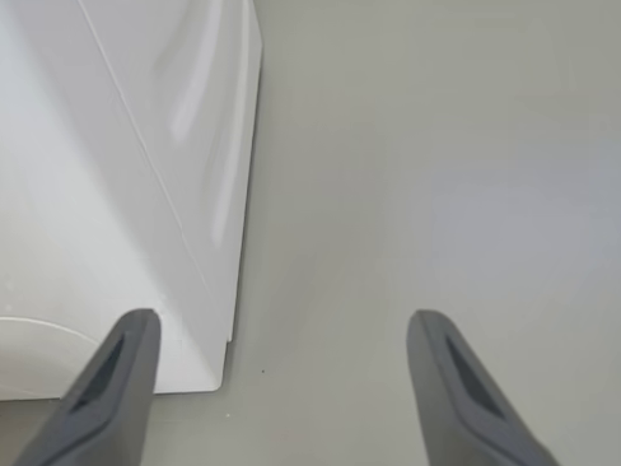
the spot at column 33, row 162 or the spot at column 488, row 284 nearer to camera

the spot at column 33, row 162

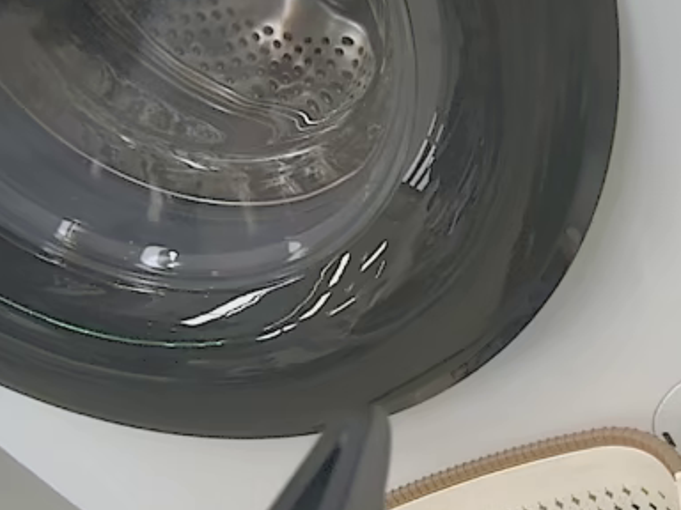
the spot at column 541, row 484 or the spot at column 469, row 100 nearer to camera

the spot at column 469, row 100

